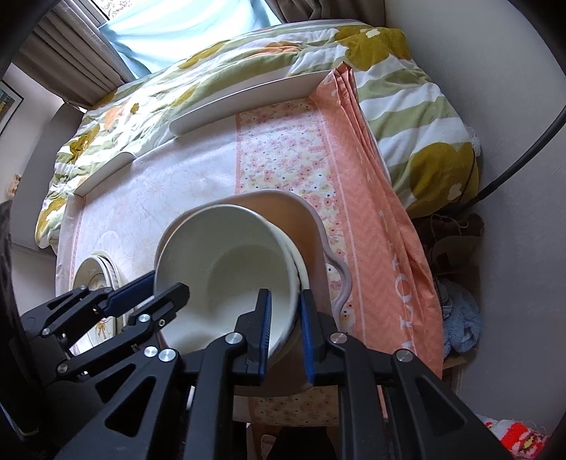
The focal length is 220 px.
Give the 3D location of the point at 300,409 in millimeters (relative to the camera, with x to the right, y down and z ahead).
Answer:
(16, 157, 161)

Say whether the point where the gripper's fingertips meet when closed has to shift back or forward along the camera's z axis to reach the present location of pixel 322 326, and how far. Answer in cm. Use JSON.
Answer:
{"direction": "back", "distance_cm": 4.3}

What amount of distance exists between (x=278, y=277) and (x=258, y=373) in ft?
0.26

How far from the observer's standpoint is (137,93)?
2.445 ft

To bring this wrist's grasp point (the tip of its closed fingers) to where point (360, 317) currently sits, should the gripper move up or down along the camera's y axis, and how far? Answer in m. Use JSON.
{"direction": "down", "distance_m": 0.029}

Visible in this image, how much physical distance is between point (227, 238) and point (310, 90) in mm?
235

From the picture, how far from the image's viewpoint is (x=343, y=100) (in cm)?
19.2

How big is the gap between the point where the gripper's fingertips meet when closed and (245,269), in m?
0.04

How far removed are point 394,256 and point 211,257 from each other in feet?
0.50

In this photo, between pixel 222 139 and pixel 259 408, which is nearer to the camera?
pixel 259 408

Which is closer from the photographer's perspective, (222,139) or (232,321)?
(232,321)

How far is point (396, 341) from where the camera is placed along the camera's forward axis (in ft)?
0.52

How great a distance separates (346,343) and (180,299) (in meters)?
0.11

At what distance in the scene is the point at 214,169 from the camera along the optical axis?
0.26m

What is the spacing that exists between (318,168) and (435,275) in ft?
2.15

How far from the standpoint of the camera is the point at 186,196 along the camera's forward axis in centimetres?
25.9

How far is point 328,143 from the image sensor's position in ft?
0.75

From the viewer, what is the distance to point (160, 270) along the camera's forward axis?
0.14 metres

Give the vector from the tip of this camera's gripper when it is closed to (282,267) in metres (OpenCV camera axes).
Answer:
(-0.002, -0.021, 0.008)

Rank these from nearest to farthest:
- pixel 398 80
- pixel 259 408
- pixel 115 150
pixel 259 408 → pixel 398 80 → pixel 115 150

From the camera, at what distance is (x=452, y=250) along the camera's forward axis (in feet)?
1.88

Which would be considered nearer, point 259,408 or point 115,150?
point 259,408

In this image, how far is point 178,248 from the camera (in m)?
0.15

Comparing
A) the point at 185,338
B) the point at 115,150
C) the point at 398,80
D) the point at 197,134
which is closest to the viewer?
the point at 185,338

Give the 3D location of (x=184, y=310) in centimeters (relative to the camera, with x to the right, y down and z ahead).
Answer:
(-7.6, 5.2, 14.9)

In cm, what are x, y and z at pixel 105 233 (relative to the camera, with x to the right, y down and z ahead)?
(-32.3, -1.7, 29.8)

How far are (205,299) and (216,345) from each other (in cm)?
9.3
